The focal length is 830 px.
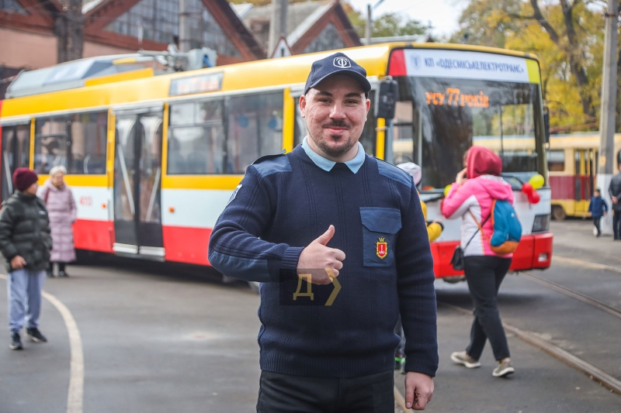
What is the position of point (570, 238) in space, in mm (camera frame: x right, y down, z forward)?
(6297, 772, 20234)

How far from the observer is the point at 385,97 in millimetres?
9281

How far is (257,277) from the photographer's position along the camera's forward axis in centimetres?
248

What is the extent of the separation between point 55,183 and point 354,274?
442 inches

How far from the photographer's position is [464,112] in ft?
32.8

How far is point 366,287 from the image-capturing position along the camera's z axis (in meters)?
2.63

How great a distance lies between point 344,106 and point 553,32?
1172 inches

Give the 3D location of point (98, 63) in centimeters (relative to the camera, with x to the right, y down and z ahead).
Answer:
(-411, -278, 1616)

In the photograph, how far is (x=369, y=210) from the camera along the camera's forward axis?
267cm

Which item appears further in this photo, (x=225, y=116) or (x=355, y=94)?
(x=225, y=116)

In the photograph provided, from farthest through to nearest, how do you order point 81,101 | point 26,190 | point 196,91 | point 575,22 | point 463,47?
1. point 575,22
2. point 81,101
3. point 196,91
4. point 463,47
5. point 26,190

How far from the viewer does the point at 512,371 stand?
6.33 m

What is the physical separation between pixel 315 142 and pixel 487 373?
175 inches

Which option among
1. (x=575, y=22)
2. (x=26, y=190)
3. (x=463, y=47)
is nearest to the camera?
(x=26, y=190)

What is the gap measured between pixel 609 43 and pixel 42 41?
866 inches

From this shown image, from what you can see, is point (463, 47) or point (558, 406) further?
point (463, 47)

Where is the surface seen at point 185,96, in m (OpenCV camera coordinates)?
(-1.88, -1.66, 12.60)

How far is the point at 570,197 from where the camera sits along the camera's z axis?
2791 centimetres

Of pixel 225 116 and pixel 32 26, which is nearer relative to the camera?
pixel 225 116

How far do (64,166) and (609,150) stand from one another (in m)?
13.1

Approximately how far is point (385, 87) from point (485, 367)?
12.0 ft

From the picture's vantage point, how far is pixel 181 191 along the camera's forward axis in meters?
12.5

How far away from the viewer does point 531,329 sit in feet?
27.5
